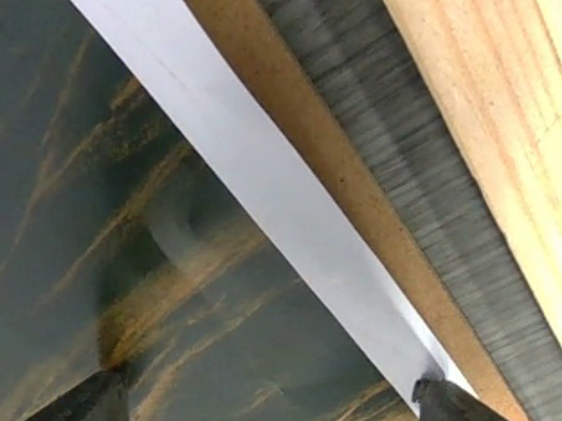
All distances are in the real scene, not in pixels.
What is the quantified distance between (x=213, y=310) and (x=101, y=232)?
2.4cm

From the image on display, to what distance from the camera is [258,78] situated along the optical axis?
112mm

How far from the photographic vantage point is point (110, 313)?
0.138 metres

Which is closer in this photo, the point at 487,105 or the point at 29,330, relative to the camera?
the point at 487,105

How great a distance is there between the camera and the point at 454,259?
132 mm

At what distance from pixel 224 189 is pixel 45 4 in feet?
0.120

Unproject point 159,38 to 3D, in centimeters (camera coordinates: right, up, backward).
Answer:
(-1.6, 2.3, -10.8)

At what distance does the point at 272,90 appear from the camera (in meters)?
0.113

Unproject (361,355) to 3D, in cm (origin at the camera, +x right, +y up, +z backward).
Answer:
(1.5, -2.7, -14.4)

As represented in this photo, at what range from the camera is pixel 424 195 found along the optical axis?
0.124 m

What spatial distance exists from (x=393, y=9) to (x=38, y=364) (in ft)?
0.300

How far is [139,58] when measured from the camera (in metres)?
0.110

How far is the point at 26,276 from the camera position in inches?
5.24

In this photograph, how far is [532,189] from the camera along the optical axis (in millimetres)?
123

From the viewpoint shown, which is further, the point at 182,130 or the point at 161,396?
the point at 161,396

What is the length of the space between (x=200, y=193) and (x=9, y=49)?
0.034m

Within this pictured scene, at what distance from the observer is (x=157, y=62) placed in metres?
0.110

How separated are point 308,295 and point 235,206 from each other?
0.022 metres

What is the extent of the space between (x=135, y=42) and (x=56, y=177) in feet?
0.087

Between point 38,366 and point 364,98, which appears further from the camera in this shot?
point 38,366

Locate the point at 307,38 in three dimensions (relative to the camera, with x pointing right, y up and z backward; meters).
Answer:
(0.004, 0.023, -0.109)
